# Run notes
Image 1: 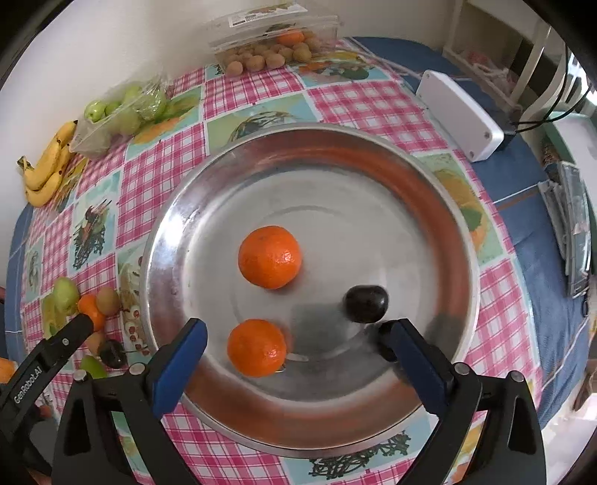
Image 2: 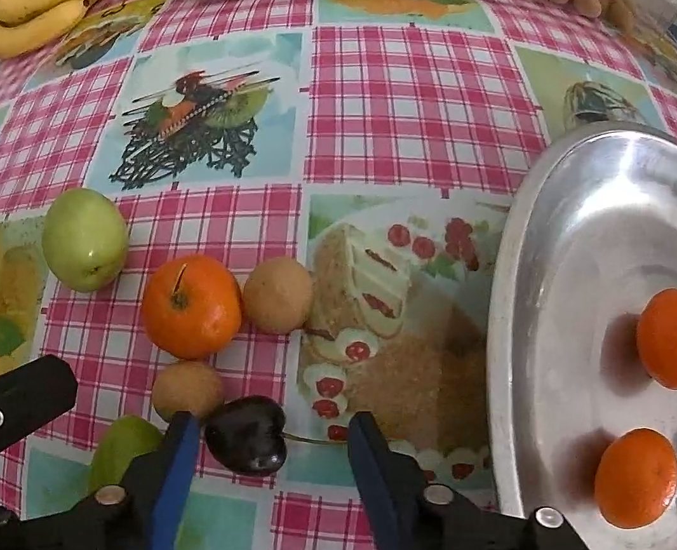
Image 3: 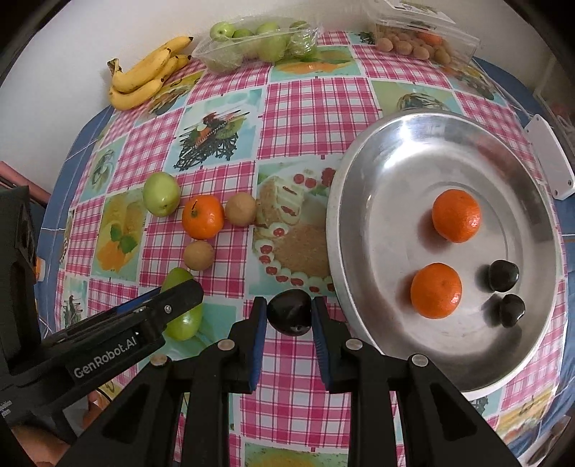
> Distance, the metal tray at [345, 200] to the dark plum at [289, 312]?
0.08 m
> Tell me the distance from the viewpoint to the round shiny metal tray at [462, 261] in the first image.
0.12 m
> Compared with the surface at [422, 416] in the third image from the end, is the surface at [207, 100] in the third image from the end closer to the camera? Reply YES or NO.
NO
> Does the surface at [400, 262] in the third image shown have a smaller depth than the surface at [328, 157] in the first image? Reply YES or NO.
YES
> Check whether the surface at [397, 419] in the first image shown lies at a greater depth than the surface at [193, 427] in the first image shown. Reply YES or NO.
NO
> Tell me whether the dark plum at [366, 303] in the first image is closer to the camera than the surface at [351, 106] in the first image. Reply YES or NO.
YES
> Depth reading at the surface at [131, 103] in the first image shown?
0.19 m
